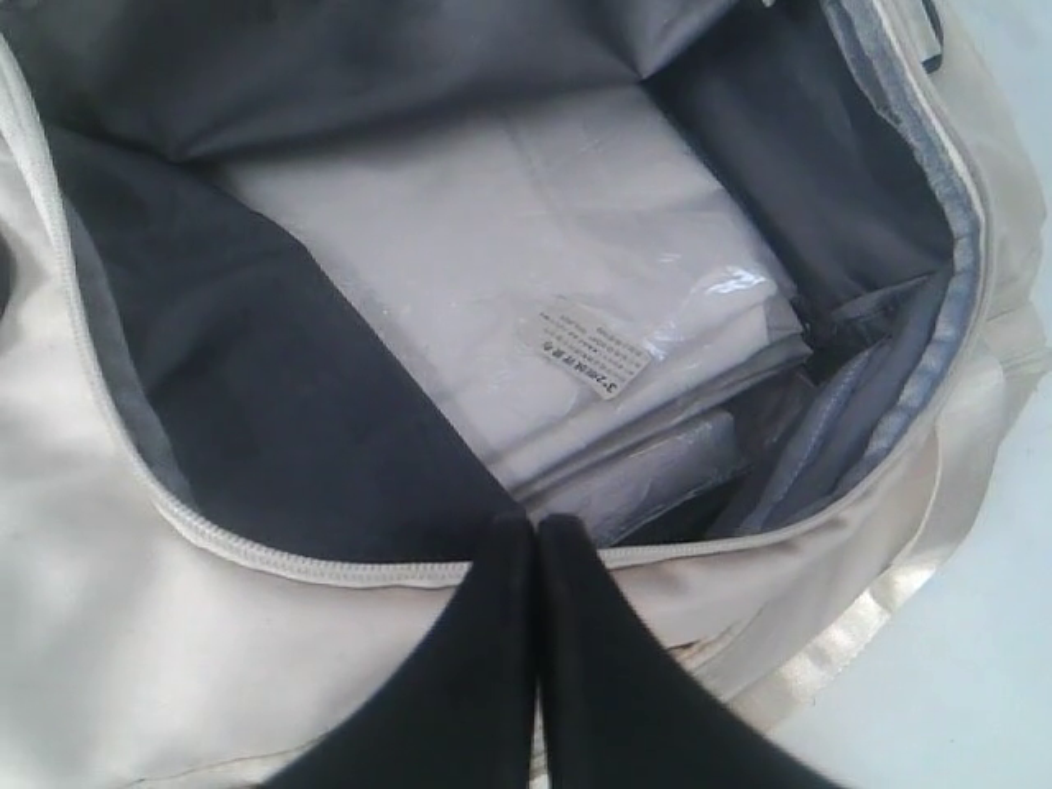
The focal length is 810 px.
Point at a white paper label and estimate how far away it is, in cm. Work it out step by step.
Location: (567, 332)
Edges: (538, 314), (632, 379)
Apparent size = √((632 - 538)² + (379 - 314)²) = 114 px
True size ≈ 4.7 cm
Distance = focal length · true size / apparent size = 810 · 4.7 / 114 = 33.4 cm
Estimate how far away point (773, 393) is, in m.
0.354
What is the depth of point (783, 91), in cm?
35.7
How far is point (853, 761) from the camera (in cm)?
35.6
